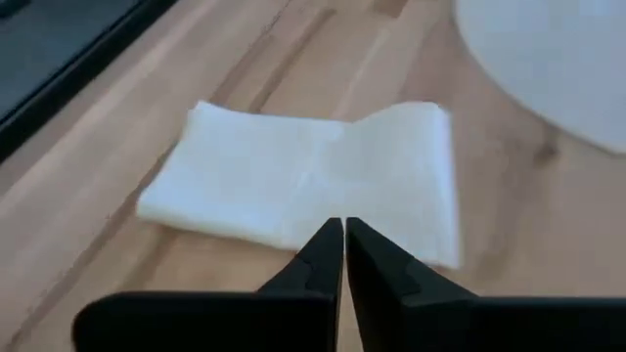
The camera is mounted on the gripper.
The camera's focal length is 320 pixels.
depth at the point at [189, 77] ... 34 centimeters
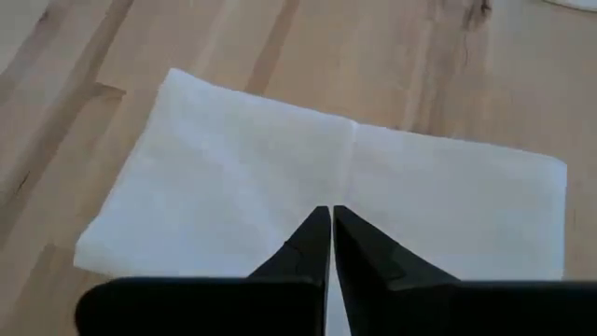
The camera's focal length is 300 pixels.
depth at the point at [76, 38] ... 22 centimeters
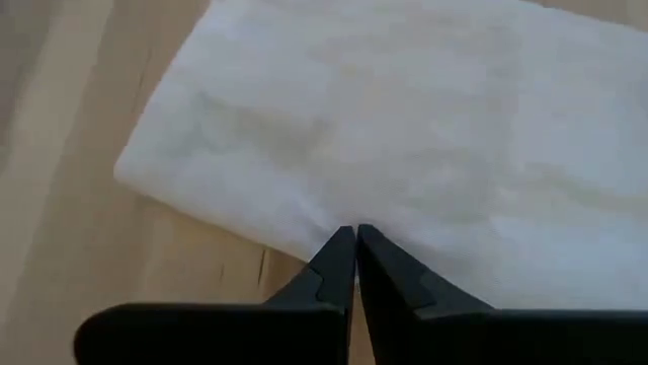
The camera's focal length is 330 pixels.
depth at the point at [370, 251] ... 8 centimeters
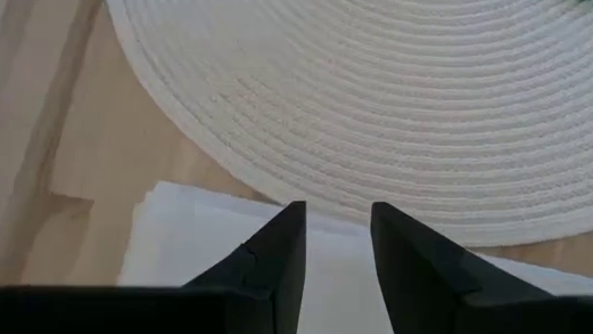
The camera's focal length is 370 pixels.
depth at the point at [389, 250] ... 9 centimeters
